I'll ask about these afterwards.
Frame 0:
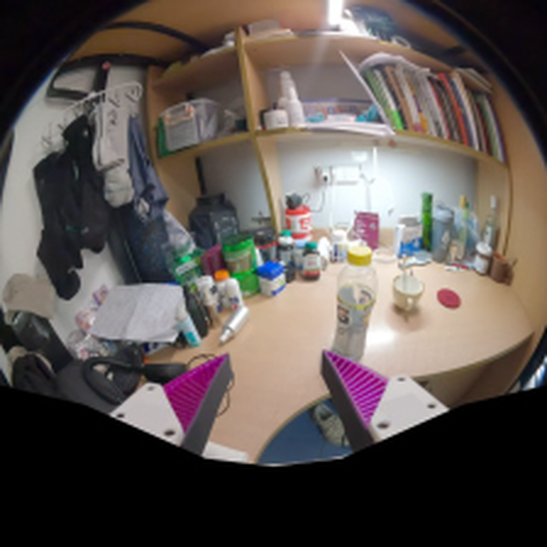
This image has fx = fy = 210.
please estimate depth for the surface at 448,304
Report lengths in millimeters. The surface at 448,304 sits about 464 mm away.
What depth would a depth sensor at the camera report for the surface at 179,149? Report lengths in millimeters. Roughly 597 mm from the viewpoint.
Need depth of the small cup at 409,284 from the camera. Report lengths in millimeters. Maybe 506 mm.
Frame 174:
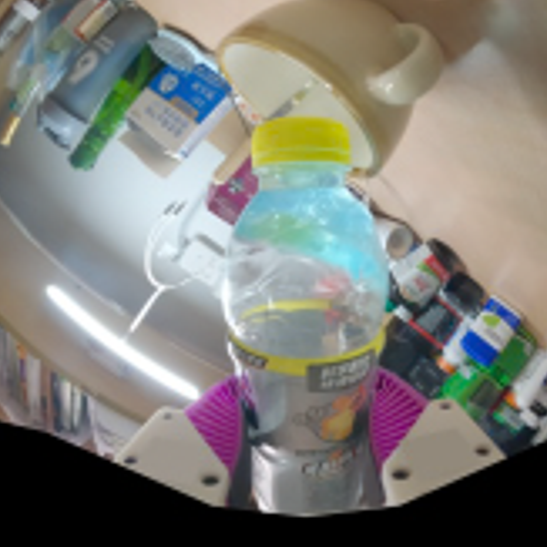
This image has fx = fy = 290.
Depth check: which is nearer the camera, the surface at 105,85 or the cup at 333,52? It's the cup at 333,52.
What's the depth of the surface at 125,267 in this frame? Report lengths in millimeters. It's about 665 mm away.
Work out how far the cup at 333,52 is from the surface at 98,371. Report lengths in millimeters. ~477 mm
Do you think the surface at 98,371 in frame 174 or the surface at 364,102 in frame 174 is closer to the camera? It's the surface at 364,102 in frame 174.
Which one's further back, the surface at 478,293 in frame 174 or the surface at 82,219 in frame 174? Farther: the surface at 82,219 in frame 174
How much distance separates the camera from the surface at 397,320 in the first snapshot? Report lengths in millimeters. Roughly 469 mm from the viewpoint.
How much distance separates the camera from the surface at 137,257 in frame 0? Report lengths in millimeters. Close to 596 mm.
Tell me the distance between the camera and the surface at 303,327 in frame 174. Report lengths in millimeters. It's about 84 mm away.
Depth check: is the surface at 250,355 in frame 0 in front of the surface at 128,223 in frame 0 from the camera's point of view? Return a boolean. True
